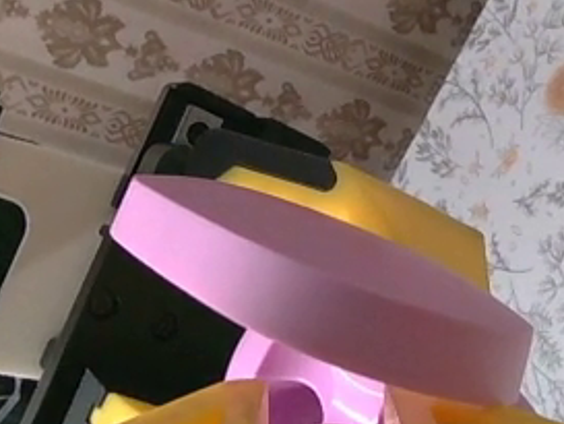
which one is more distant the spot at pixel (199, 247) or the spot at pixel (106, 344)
The spot at pixel (106, 344)

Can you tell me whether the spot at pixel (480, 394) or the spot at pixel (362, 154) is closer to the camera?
The spot at pixel (480, 394)

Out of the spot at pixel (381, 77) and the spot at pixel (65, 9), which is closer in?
The spot at pixel (65, 9)

